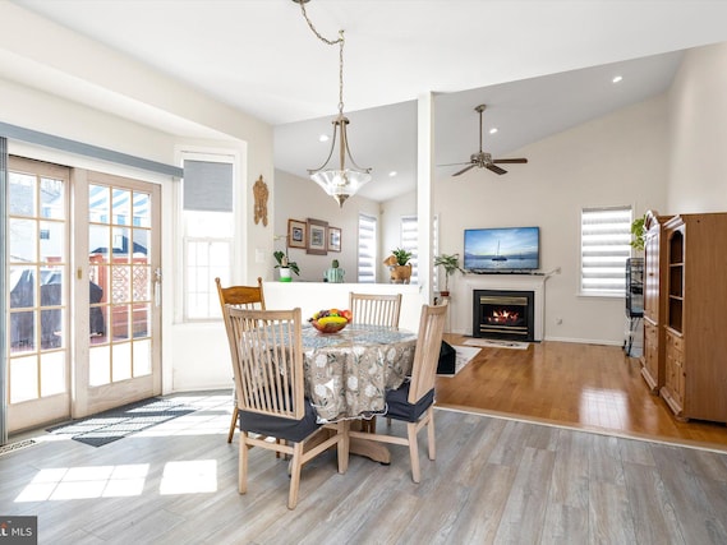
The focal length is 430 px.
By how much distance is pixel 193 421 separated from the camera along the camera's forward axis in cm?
332

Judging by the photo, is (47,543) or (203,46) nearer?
(47,543)

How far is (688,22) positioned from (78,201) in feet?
14.5

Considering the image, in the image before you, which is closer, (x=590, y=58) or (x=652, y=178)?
(x=590, y=58)

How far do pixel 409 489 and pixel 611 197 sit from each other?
247 inches

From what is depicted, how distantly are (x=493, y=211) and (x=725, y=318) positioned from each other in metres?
4.68

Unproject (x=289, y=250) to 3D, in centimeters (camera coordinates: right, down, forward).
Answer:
(-106, -31, 620)

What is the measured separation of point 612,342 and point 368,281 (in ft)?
14.2

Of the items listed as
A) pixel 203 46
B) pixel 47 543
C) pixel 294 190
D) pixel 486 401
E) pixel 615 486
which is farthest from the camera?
pixel 294 190

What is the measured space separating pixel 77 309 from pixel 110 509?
1.82m

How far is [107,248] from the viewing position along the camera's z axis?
3596 mm

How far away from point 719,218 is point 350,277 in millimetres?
5514

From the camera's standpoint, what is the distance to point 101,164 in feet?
11.4

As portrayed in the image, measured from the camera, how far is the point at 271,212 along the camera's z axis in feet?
15.6

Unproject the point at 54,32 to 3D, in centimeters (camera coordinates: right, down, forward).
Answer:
(-197, -153, 274)

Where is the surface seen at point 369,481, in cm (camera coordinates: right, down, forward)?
(3, 117, 243)

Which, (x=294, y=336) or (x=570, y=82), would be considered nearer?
(x=294, y=336)

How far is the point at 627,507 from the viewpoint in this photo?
2.20m

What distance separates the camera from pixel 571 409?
373 centimetres

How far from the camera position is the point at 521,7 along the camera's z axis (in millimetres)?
2609

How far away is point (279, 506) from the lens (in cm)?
217

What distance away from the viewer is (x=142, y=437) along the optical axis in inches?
119

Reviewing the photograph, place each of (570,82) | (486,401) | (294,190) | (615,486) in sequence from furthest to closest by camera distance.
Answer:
(294,190)
(570,82)
(486,401)
(615,486)
